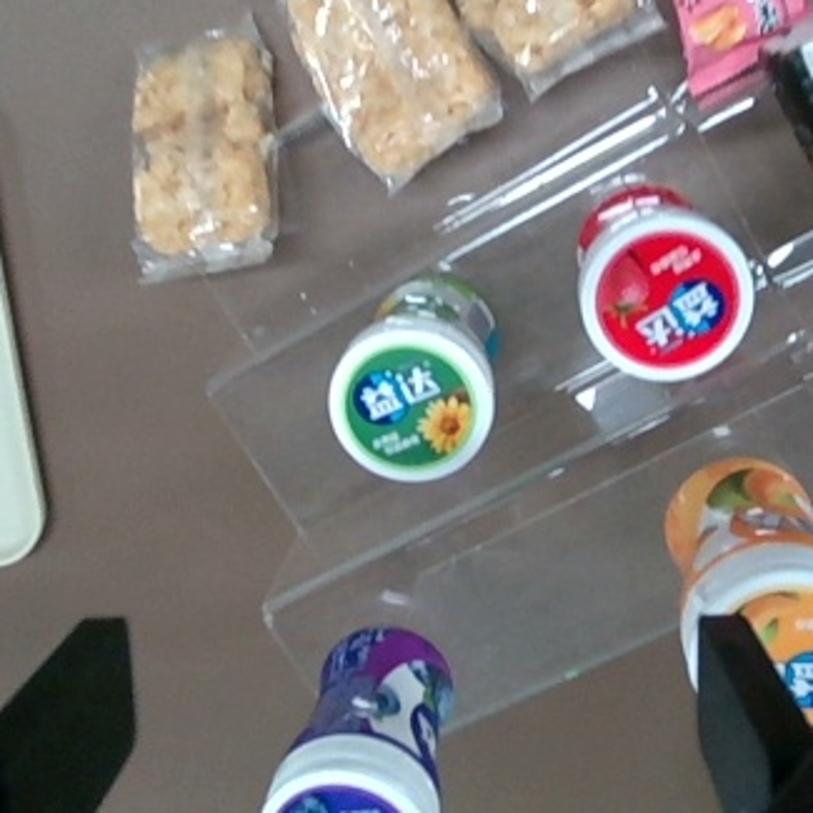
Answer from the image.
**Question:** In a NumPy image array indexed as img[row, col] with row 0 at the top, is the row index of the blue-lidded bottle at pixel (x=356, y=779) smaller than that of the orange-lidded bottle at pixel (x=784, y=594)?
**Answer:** no

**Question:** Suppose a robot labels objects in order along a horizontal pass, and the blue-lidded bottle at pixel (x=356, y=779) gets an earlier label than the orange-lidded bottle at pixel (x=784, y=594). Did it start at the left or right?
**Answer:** left

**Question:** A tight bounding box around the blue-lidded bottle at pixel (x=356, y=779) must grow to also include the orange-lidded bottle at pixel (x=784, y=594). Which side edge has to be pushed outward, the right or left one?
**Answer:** right

